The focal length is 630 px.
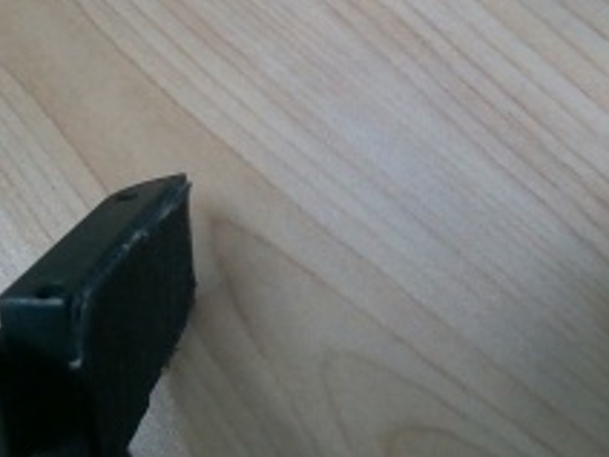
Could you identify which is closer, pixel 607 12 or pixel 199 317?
pixel 199 317

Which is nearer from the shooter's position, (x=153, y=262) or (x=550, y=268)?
(x=153, y=262)

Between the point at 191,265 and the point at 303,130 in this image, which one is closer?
the point at 191,265

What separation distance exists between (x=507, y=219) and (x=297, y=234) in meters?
0.037

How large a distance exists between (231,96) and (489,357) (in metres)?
0.069

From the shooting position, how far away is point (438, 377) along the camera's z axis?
98 mm

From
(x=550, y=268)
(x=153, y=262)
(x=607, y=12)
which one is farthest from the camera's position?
(x=607, y=12)

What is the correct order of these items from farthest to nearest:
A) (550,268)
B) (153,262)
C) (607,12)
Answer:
(607,12) > (550,268) > (153,262)

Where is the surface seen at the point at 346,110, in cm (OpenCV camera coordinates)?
(0.8, -2.3, 12.0)

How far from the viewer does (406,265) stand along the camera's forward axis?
10.6 cm

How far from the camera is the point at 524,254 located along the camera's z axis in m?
0.105

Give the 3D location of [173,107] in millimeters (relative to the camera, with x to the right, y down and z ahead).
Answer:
(-25, -24, 124)

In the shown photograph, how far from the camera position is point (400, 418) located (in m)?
0.096

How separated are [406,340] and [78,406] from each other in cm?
5.3

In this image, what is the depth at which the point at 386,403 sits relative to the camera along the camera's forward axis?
97 millimetres

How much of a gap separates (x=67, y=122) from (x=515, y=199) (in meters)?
0.086

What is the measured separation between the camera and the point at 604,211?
10.7 cm

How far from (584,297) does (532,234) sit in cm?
1.4

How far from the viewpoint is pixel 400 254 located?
0.351ft

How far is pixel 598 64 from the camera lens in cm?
12.0

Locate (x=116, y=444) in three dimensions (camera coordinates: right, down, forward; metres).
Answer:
(-0.020, 0.023, 0.070)

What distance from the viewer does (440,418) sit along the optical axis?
0.095 meters
